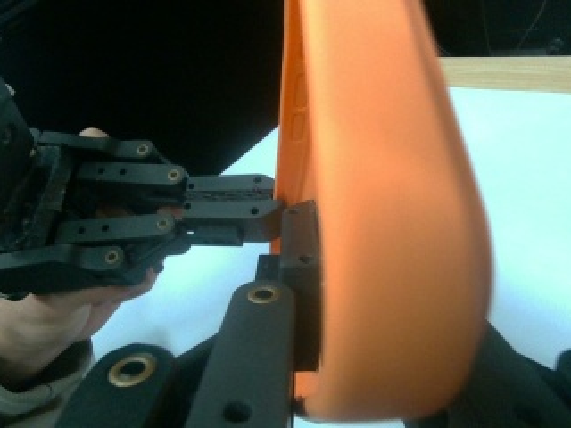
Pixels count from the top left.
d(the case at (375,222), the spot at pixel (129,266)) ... 4.8 in
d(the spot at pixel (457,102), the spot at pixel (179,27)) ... 34.8 in
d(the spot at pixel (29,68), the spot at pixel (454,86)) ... 36.5 in
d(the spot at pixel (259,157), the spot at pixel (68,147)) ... 15.3 in
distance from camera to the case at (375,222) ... 2.1 in
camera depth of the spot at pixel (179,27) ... 41.7 in
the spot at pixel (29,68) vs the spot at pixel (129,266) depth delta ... 29.6 in
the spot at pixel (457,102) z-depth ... 17.0 in
